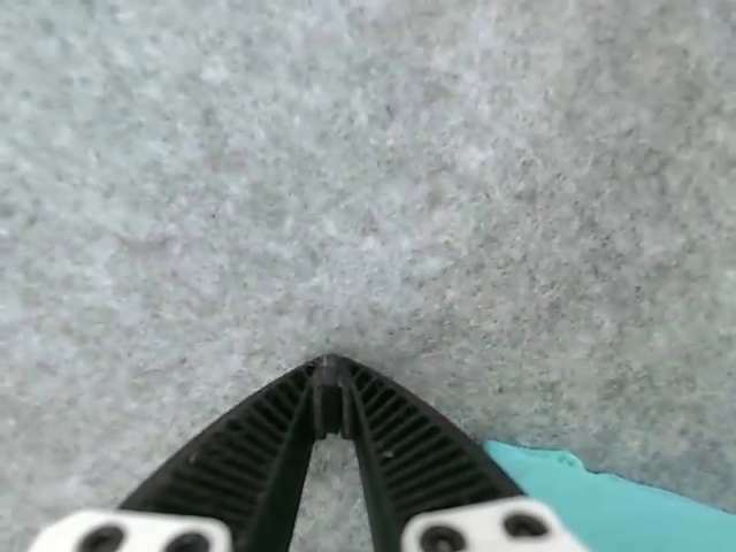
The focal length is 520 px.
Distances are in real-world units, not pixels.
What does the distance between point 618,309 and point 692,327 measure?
0.76 inches

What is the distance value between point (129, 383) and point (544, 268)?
94 millimetres

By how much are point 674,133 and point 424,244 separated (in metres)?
0.057

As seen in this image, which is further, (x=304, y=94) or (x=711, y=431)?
(x=711, y=431)

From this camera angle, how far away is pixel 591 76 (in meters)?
0.107

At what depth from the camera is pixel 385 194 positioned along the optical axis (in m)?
0.109

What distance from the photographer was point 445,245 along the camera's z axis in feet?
0.369

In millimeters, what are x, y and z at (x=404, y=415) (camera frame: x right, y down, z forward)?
(9, 27, 100)

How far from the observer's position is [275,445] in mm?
94

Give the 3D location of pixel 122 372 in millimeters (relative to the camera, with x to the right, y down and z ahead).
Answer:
(-50, 22, 113)

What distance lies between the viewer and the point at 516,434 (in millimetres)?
125

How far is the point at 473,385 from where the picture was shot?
0.121m

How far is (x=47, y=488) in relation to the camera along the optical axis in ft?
0.389

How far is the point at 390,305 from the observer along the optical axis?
11.4 cm

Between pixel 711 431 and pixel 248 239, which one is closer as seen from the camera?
pixel 248 239

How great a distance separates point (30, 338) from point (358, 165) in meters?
0.077

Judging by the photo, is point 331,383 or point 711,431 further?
point 711,431

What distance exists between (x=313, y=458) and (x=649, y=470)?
8.4 cm

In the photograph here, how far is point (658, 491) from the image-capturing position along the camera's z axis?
0.126 meters

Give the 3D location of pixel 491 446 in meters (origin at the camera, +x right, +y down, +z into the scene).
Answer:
(0.032, 0.041, 0.124)

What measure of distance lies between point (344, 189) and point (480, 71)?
0.035 m
